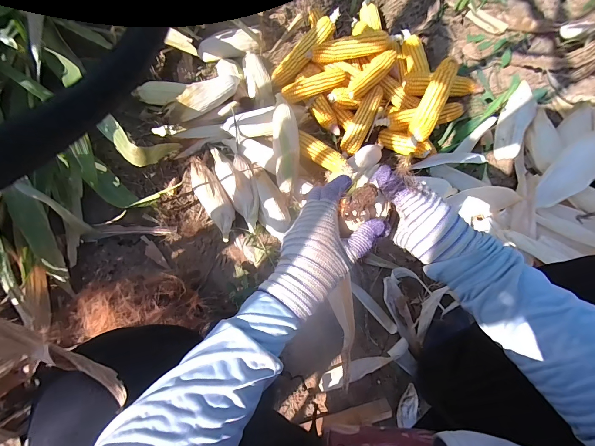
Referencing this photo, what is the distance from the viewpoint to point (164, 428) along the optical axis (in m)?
0.205

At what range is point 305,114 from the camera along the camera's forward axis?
2.375 feet

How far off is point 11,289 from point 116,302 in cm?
17.4

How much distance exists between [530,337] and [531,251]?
14.84 inches

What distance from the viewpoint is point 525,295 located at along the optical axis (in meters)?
0.253

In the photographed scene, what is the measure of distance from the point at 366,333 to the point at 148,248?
0.554m

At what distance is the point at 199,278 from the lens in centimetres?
68.6

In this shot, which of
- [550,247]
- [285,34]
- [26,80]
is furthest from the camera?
[285,34]

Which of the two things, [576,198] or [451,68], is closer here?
[576,198]

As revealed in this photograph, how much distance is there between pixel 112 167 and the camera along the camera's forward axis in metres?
0.723

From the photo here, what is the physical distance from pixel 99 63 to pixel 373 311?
0.915 metres

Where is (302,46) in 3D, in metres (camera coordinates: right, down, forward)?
(0.012, -0.456, 0.741)

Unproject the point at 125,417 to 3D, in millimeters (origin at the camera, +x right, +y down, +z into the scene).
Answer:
(-133, 150, 221)

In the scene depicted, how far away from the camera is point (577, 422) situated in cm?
24.1

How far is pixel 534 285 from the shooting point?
0.840 ft

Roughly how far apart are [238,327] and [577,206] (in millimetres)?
673

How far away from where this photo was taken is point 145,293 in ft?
1.843

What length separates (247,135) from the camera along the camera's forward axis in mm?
724

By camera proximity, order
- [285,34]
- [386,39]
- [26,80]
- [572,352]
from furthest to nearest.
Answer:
[285,34], [386,39], [26,80], [572,352]

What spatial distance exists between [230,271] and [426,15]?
0.856 meters

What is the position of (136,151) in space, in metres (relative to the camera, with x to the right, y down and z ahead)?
(-0.311, -0.138, 0.554)

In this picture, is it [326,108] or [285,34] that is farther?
[285,34]
